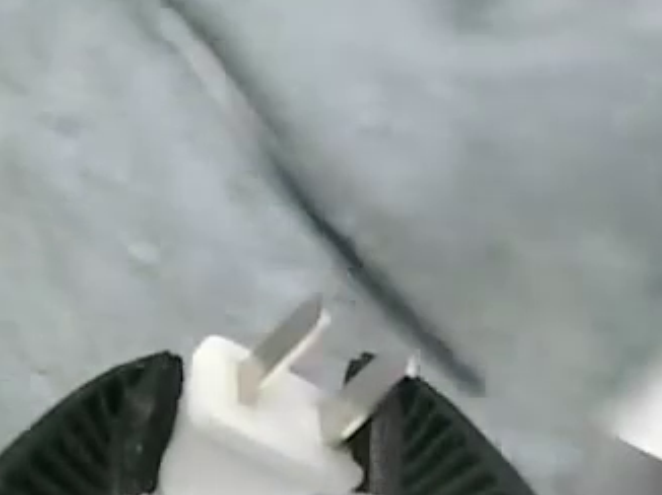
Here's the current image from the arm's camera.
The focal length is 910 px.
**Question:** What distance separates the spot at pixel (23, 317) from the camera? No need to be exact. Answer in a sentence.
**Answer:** From where the picture was taken, the spot at pixel (23, 317) is about 176 mm away.

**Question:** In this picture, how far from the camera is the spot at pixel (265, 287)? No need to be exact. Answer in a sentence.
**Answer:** The distance between the lens and the spot at pixel (265, 287) is 177 mm.

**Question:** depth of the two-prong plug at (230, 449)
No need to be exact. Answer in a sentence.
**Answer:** The camera sees the two-prong plug at (230, 449) at a depth of 110 mm.

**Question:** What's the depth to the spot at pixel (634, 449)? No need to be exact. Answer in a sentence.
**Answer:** The distance between the camera and the spot at pixel (634, 449) comes out to 196 mm.

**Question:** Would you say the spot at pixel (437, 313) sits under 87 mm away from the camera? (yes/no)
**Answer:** no

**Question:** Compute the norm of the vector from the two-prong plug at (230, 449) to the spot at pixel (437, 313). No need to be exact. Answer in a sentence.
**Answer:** Between the two-prong plug at (230, 449) and the spot at pixel (437, 313), the distance is 80 mm.

